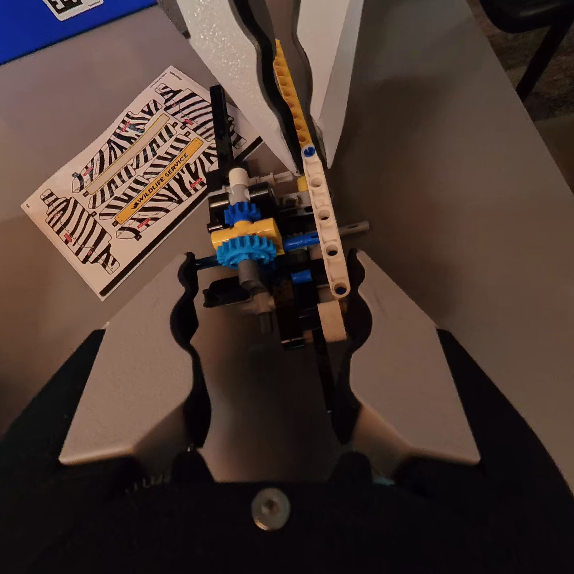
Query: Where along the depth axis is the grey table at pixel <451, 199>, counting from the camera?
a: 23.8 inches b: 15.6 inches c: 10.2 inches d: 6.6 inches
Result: d: 6.6 inches
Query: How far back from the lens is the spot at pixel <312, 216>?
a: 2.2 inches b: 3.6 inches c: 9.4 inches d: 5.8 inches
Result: d: 5.8 inches
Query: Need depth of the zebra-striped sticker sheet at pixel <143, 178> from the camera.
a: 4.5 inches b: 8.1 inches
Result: b: 8.1 inches
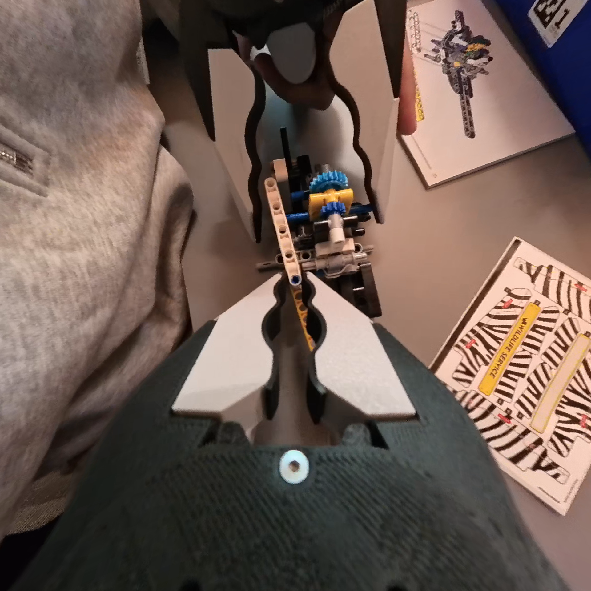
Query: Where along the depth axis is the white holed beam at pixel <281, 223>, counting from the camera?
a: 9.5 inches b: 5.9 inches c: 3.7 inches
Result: b: 5.9 inches
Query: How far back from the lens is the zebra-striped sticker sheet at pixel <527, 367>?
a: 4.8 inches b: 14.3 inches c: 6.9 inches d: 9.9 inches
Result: c: 6.9 inches
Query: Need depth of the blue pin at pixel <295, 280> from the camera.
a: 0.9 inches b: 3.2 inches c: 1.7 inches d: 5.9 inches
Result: d: 5.9 inches
